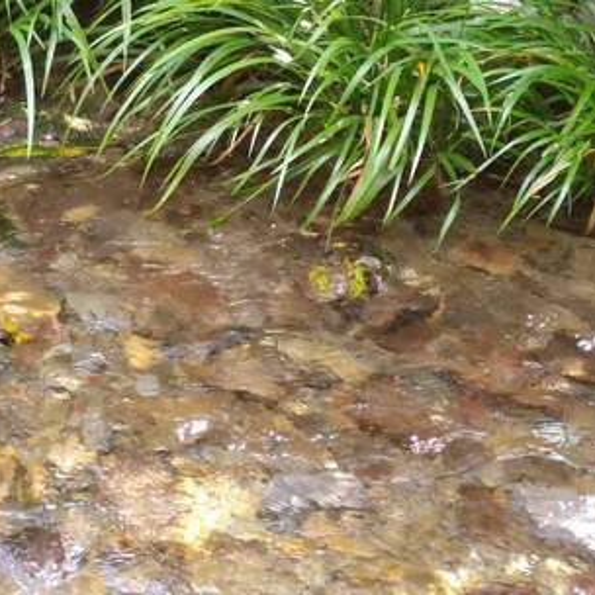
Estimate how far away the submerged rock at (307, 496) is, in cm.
207.6
